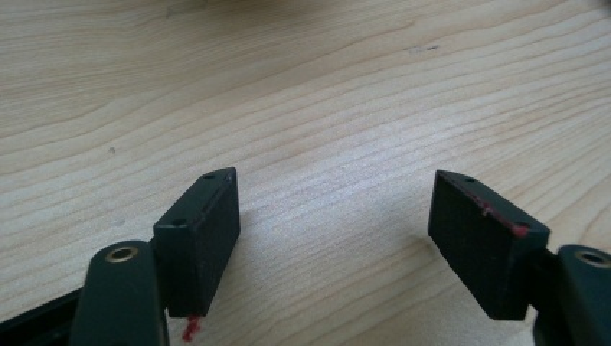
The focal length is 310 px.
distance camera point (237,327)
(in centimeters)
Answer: 9.0
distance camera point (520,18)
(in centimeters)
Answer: 17.7
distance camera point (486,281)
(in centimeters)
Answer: 7.0
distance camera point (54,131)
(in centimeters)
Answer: 12.0
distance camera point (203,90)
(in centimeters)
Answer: 13.5
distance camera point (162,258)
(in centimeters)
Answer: 6.4
